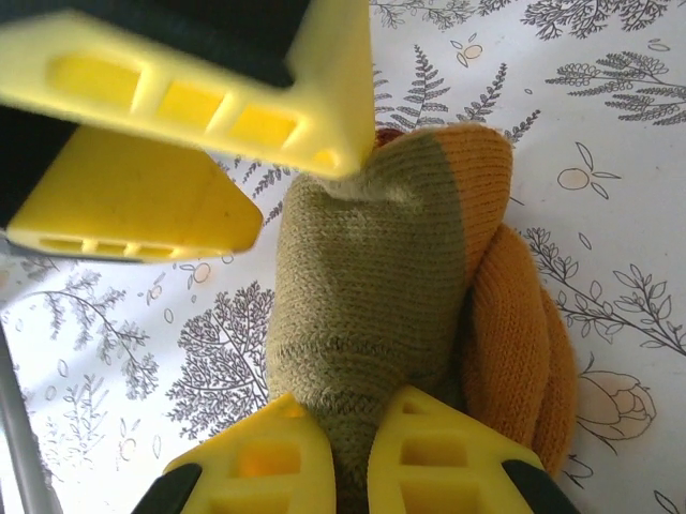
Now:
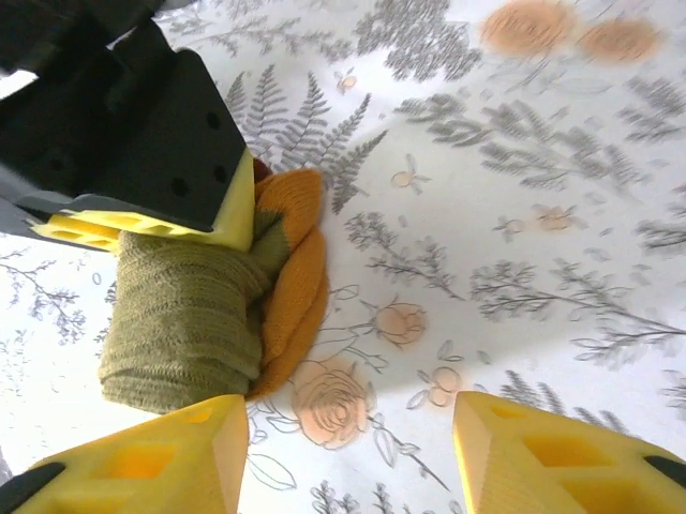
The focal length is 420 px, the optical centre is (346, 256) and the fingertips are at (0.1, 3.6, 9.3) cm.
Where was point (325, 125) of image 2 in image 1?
[445, 111]
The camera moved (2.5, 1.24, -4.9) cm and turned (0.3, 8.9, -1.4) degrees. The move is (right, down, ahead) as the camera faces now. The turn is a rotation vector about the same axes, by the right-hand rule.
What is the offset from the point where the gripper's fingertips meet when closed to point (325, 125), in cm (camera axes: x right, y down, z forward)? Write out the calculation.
Match in image 1: (445, 111)
Lens distortion: small
Corrected for the turn = (445, 111) rotated by (-0.3, -8.9, 1.4) degrees = (381, 119)
Parallax in x = 381 − 325 = 56 px
Pixels from centre = 381 − 346 = 35 px
Depth = (focal length × move right − pixels from centre × move ahead) ÷ parallax = (420 × 2.5 − 35 × (-4.9)) ÷ 56 = (1050 − (-171.5)) ÷ 56 = 1221.5 ÷ 56 = 21.8 cm
Right of the camera = (x − centre x) × depth ÷ focal length = (325 − 346) × 21.8 ÷ 420 = -1.1 cm
Down from the camera = (y − centre y) × depth ÷ focal length = (125 − 256) × 21.8 ÷ 420 = -6.8 cm
From the fingertips = (right, down, depth) − fingertips = (-1.1, -6.8, 21.8) − (0.1, 3.6, 9.3) = (-1.2, -10.4, 12.5) cm
If I closed now, would that point be between the fingertips? no
